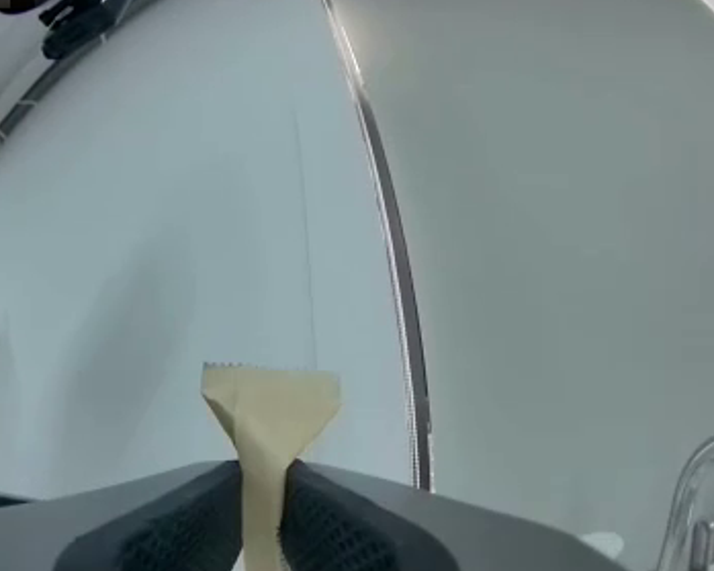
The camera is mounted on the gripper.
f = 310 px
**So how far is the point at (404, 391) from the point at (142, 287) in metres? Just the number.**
0.471

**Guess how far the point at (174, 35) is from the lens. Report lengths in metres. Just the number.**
0.795

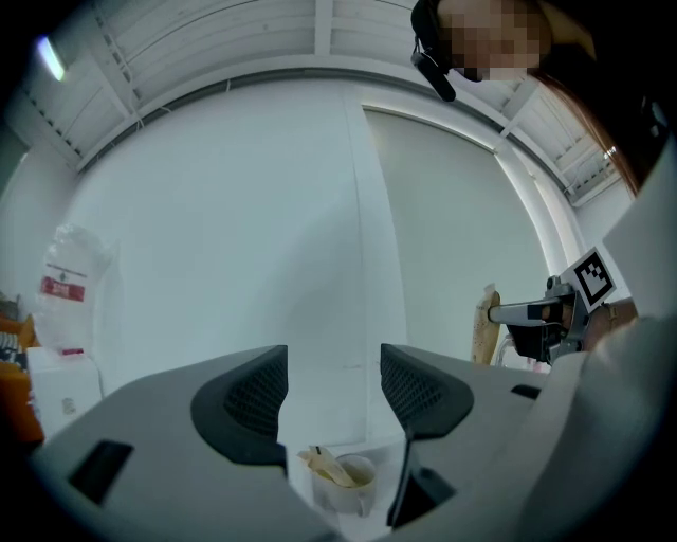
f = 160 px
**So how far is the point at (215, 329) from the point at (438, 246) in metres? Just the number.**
0.876

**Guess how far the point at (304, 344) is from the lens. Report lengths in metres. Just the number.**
0.342

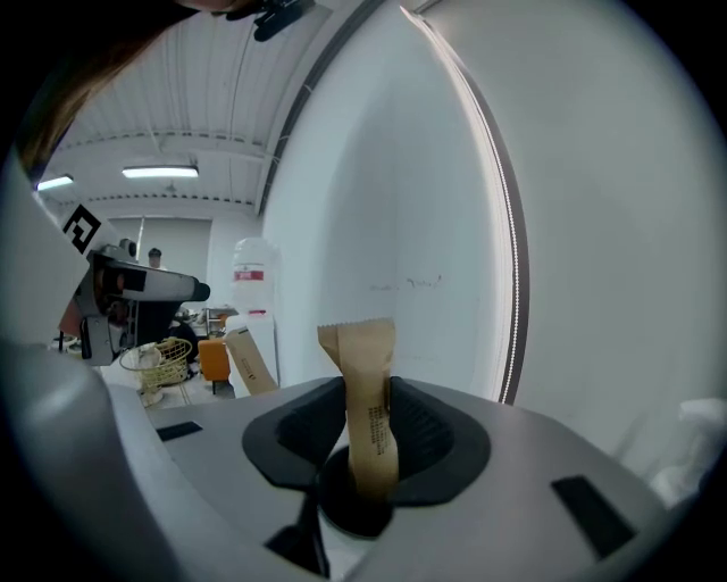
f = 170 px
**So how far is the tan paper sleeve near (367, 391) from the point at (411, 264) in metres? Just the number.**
0.156

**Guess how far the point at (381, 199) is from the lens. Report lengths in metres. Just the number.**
0.255

